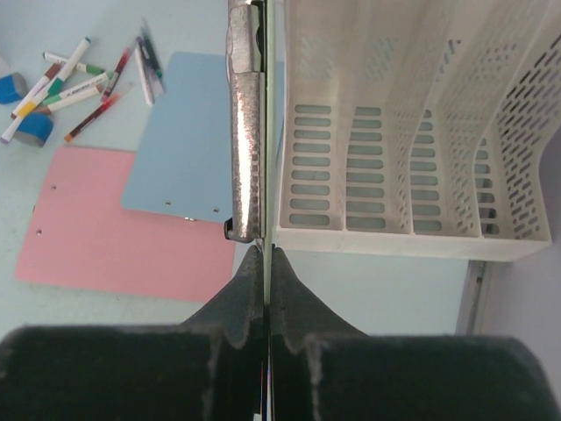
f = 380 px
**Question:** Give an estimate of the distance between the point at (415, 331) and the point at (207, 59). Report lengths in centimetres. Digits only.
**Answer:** 54.7

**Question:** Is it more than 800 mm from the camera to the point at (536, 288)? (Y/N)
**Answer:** N

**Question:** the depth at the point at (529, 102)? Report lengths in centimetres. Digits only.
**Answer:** 50.6

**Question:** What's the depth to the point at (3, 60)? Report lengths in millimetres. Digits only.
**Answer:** 646

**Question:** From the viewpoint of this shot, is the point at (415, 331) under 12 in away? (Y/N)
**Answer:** N

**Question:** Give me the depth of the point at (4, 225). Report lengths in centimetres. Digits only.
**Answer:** 55.9

